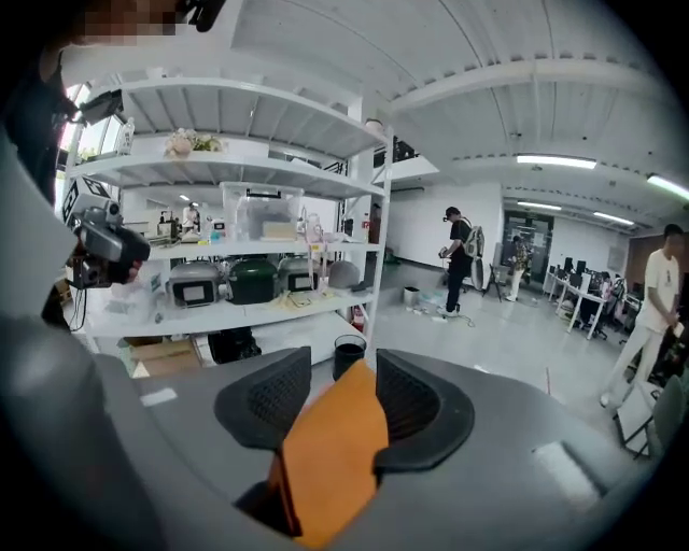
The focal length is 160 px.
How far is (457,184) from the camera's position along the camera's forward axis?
11.520 feet

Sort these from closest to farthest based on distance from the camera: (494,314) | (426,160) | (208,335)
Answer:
1. (208,335)
2. (494,314)
3. (426,160)

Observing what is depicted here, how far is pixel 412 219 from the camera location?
4.648 metres

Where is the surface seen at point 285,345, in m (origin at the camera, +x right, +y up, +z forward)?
(-0.477, -0.608, 1.196)

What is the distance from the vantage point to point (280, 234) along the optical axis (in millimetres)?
827

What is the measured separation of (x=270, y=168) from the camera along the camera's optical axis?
683 mm

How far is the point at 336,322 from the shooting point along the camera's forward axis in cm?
162.4

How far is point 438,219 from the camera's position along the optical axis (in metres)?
4.050

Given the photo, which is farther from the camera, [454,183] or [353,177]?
[454,183]

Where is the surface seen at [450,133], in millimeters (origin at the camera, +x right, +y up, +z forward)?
(1667, 2164, 1840)

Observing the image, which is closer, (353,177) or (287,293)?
(287,293)

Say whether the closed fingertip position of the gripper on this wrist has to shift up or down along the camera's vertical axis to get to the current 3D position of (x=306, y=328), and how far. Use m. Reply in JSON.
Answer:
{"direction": "down", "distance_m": 0.498}

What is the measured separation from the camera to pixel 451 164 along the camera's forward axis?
8.774 ft

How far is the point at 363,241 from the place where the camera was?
1253 millimetres

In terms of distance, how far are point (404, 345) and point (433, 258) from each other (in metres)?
3.535

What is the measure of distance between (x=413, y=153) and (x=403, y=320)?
172.83 inches

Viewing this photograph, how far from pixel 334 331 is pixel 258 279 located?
0.866 meters

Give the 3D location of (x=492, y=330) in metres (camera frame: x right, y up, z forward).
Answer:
(2.079, -0.854, 1.747)

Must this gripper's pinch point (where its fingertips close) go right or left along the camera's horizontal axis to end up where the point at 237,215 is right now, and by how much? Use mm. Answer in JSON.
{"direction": "left", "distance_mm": 530}

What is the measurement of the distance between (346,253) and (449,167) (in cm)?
317.1

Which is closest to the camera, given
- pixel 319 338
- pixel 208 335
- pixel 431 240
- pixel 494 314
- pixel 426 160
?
pixel 208 335

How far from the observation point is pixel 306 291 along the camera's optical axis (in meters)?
1.218

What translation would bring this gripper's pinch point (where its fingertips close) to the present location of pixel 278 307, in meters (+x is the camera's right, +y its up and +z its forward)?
(-0.396, -0.169, 0.820)

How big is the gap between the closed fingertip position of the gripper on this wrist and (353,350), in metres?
1.225

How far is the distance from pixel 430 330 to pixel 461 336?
412 millimetres

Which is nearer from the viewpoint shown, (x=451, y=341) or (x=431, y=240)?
(x=451, y=341)

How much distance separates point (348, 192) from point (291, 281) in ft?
2.712
